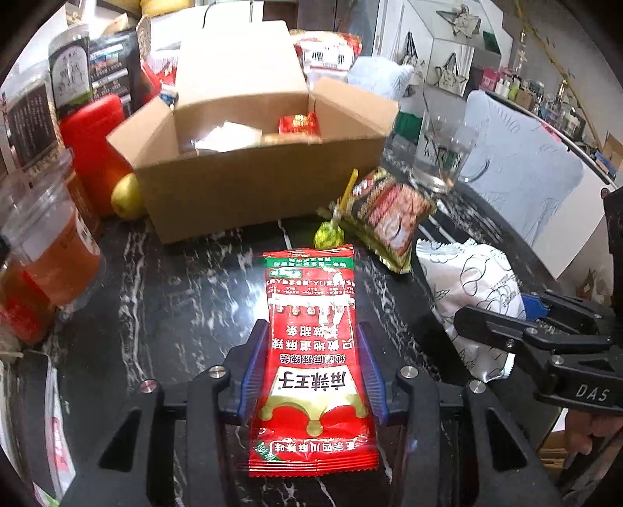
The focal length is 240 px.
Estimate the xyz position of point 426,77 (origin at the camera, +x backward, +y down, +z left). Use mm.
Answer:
(-1537, -1747, -1089)

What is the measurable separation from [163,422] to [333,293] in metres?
0.101

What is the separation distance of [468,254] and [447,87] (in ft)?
8.532

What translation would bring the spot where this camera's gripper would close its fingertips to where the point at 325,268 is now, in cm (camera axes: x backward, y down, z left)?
(-0.5, -3.2, -0.9)

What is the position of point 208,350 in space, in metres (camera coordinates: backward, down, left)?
(-0.145, 0.059, 0.070)

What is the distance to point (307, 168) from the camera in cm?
19.3

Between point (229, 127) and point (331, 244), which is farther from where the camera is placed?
point (229, 127)

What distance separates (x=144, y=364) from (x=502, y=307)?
232 mm

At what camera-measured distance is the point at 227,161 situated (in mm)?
163

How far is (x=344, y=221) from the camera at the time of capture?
0.215 m

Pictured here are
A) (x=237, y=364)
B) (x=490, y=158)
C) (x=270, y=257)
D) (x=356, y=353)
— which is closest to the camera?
(x=237, y=364)

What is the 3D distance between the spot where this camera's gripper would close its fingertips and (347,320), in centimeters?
2.4

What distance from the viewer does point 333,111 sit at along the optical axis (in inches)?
11.23

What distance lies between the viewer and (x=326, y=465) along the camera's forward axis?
0.074 metres

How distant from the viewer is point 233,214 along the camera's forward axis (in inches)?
8.22

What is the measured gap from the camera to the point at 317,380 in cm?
10.0

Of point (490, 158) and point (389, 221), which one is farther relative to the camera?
point (490, 158)

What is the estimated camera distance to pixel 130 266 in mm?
183

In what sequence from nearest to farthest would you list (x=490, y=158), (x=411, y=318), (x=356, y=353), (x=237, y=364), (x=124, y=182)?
(x=237, y=364) < (x=356, y=353) < (x=411, y=318) < (x=124, y=182) < (x=490, y=158)

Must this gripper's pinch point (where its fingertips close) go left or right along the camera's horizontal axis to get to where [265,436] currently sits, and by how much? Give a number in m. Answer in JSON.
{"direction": "left", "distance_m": 0.019}

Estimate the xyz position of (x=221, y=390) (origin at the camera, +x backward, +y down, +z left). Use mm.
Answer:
(-69, 43, 30)

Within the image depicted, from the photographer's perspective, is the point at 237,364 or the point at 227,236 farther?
the point at 227,236

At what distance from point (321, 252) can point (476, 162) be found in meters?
0.704

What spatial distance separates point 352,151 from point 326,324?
0.513 feet

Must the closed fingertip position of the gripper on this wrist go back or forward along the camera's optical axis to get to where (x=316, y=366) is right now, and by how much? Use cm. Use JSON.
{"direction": "back", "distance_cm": 2.7}

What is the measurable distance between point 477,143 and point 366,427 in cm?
78.7

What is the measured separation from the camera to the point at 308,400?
94mm
